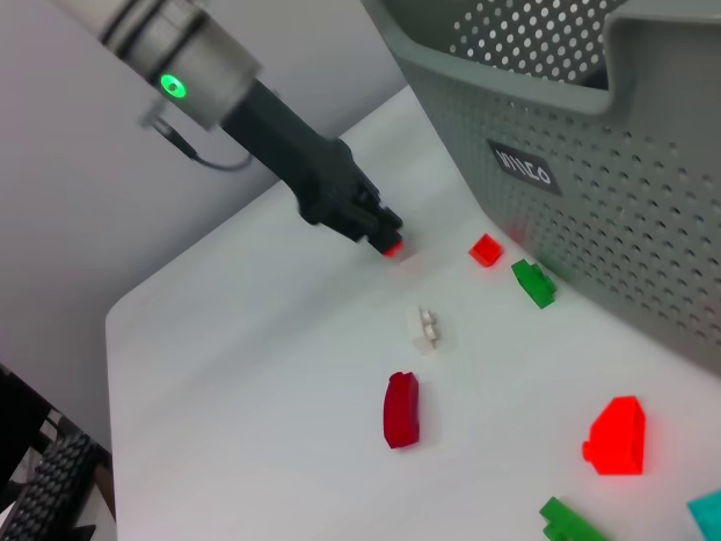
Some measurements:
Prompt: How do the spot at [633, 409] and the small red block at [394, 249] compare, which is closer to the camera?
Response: the spot at [633, 409]

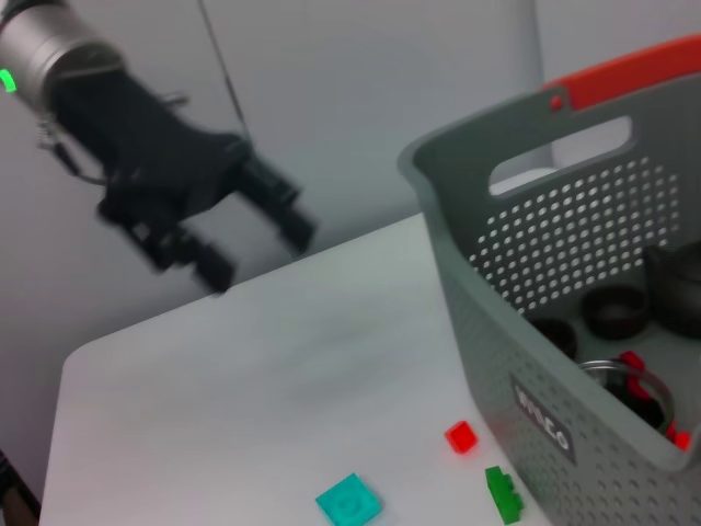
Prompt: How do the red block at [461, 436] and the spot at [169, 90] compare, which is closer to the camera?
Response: the red block at [461, 436]

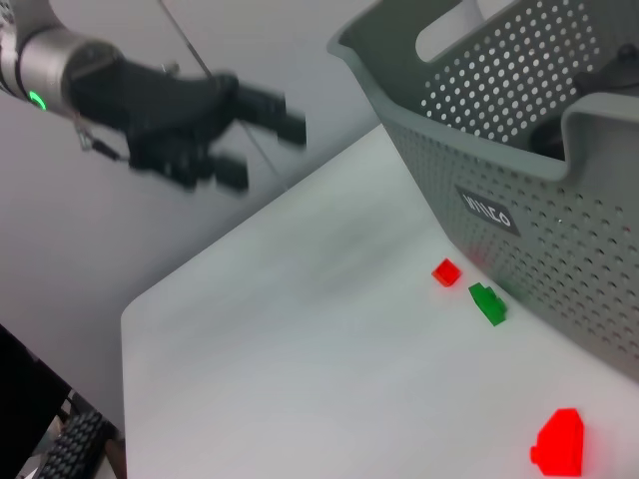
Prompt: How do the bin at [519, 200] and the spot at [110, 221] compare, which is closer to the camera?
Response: the bin at [519, 200]

